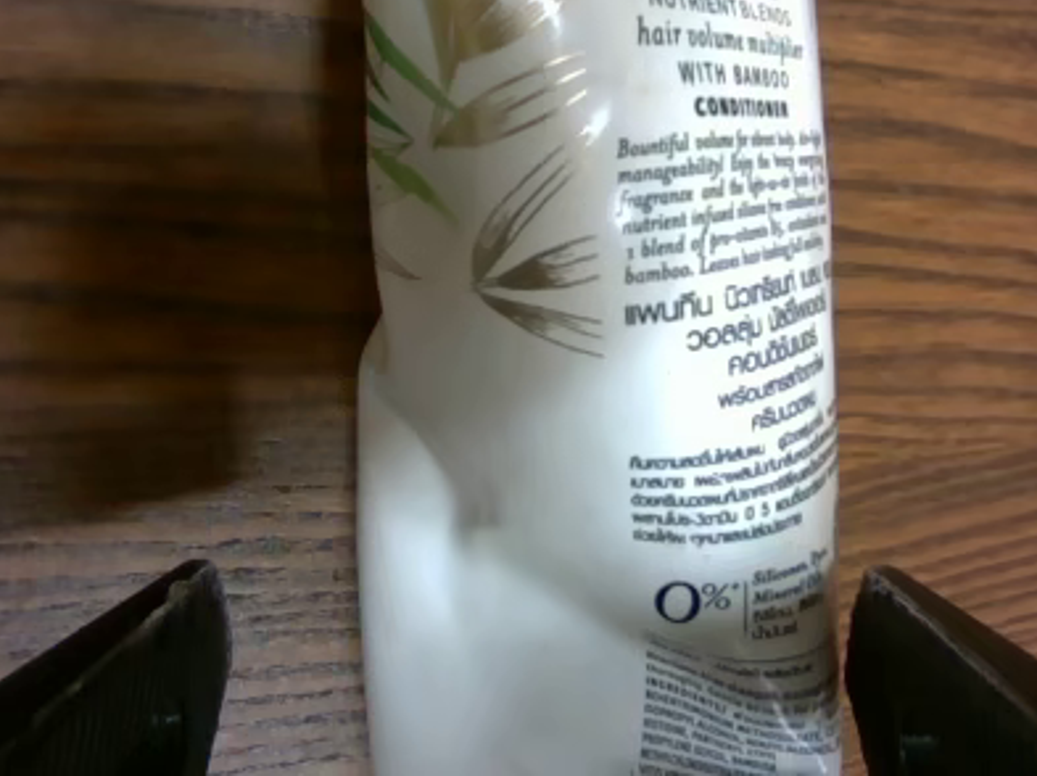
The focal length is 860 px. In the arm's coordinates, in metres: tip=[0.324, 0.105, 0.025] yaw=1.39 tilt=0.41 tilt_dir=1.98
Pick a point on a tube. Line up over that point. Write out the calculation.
Tube: pixel (600, 384)
Spot straight below the gripper: (534, 611)
Error right in the image ~ 0.003 m
Error up in the image ~ 0.029 m
Image right, in the arm's axes = (cos(yaw), sin(yaw)) = (cos(1.39), sin(1.39)) = (0.180, 0.984)
Image up, in the arm's axes = (-sin(yaw), cos(yaw)) = (-0.984, 0.180)
Move = error right * image right + error up * image up = 0.003 * (0.180, 0.984) + 0.029 * (-0.984, 0.180) = (-0.028, 0.008) m
Goal = tip + move = (0.324, 0.105) + (-0.028, 0.008) = (0.296, 0.113) m
Length of the move = sqrt((-0.028)**2 + 0.008**2) = 0.029 m
Lined up before the move (within 0.02 m)? 0.029 >= 0.02, so no
